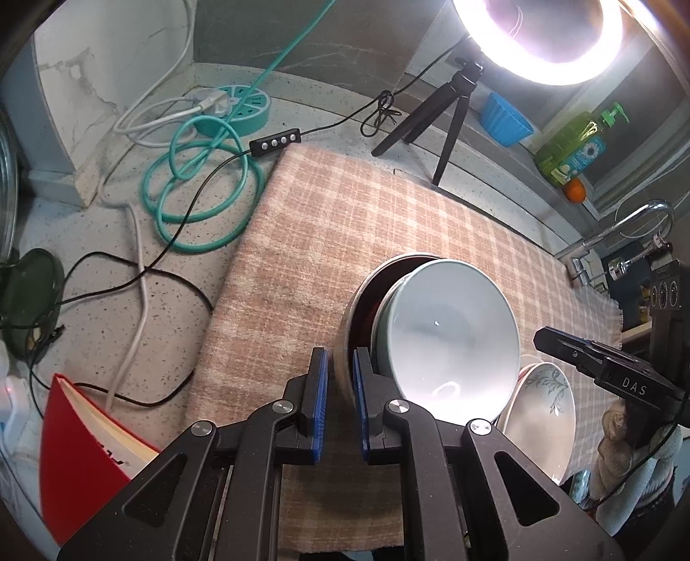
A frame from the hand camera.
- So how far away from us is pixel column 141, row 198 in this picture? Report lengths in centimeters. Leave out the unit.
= 22.8
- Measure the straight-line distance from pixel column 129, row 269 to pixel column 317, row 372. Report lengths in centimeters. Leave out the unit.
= 22.9
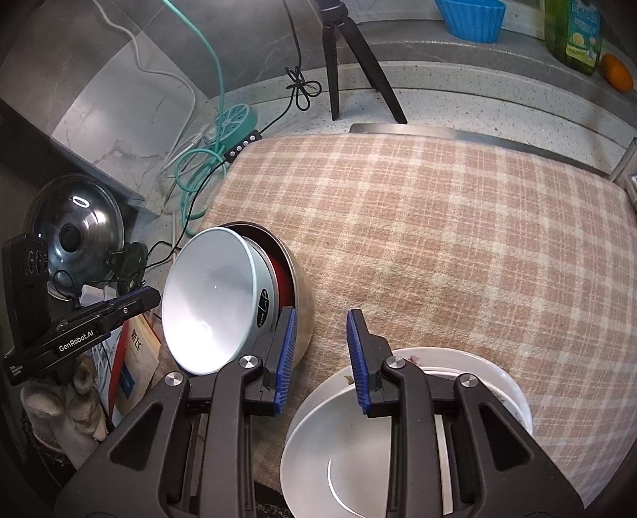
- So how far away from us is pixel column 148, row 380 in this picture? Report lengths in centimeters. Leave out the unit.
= 28.3
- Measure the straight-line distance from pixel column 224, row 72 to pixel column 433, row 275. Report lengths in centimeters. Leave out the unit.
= 53.9
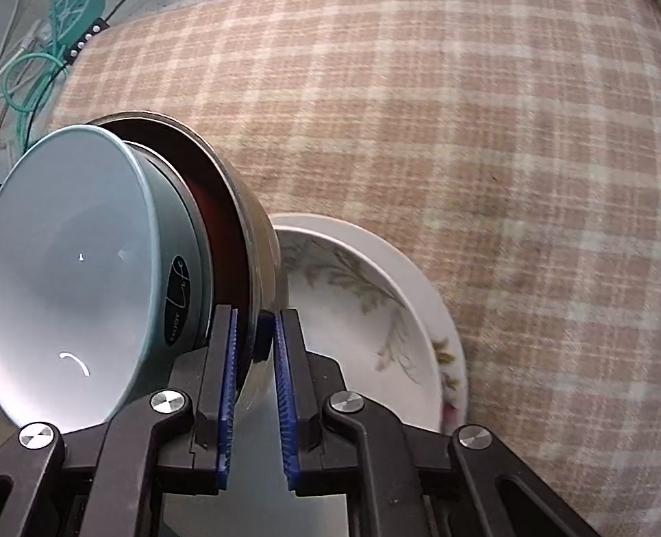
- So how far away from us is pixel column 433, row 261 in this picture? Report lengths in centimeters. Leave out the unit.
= 23.2
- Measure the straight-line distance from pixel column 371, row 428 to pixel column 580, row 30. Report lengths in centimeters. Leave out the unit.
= 28.5
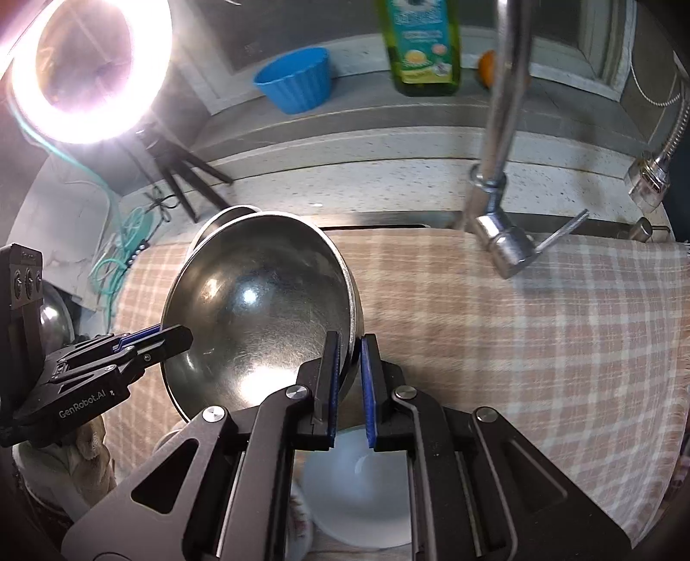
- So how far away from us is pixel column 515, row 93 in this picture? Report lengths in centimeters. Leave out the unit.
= 10.6
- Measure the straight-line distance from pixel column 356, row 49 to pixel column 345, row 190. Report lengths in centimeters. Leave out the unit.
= 23.2
